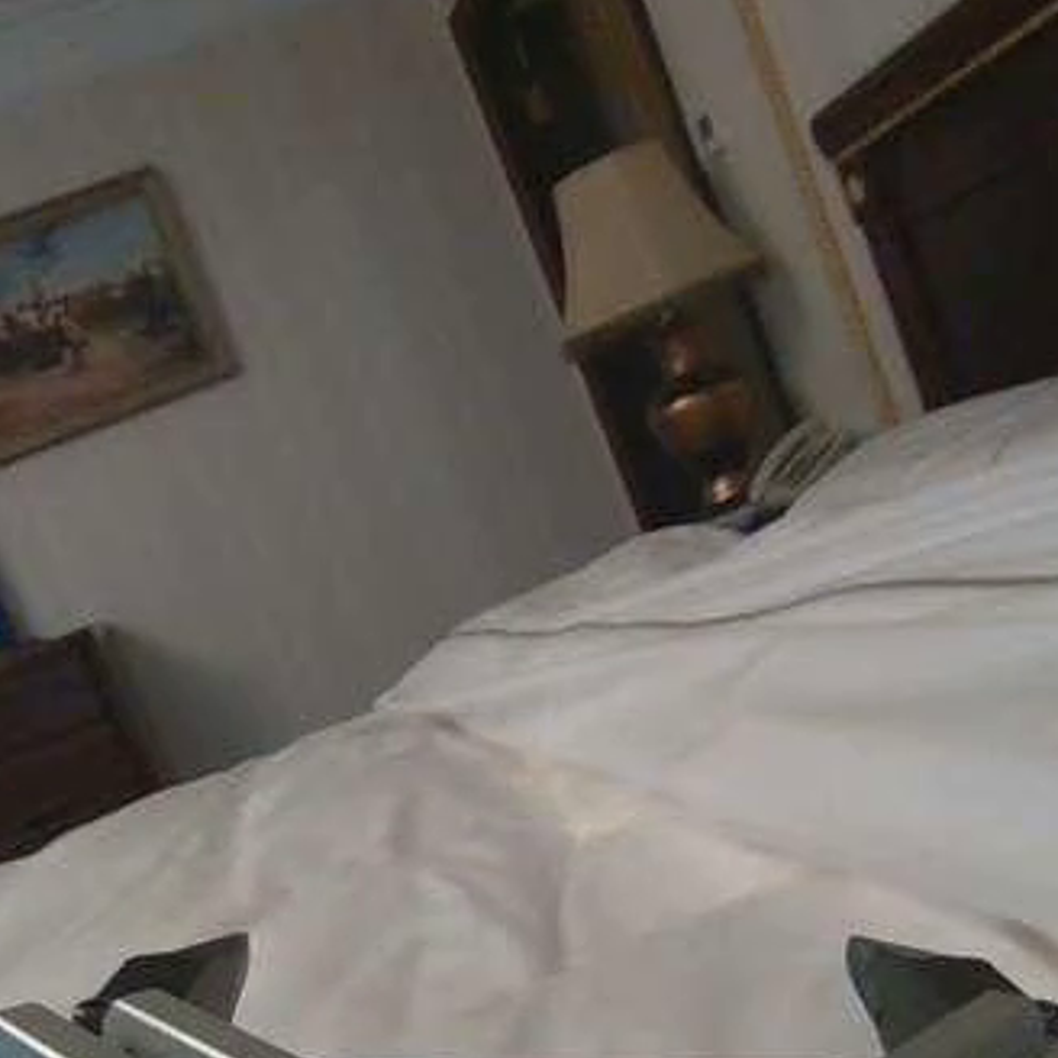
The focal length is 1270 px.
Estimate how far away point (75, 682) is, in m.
3.049
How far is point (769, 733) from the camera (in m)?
0.588
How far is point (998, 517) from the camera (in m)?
0.651
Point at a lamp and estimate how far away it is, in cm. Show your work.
Pixel: (646, 249)
Endpoints: (559, 184), (757, 405)
Size in pixels = √((757 - 559)² + (405 - 184)²) = 297 px
True size ≈ 58.0 cm
Distance = focal length · true size / size in pixels = 1270 · 58.0 / 297 = 248.0 cm
